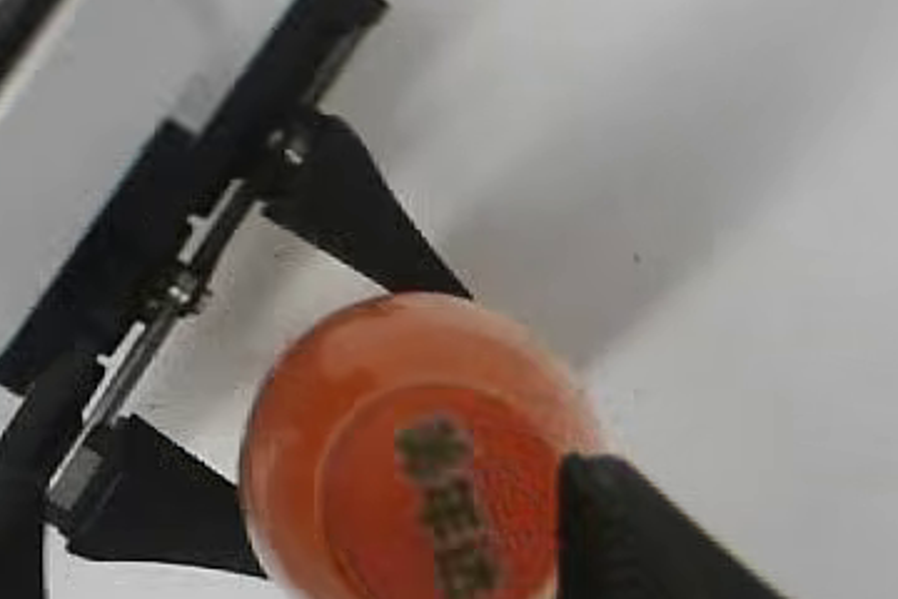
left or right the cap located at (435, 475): right
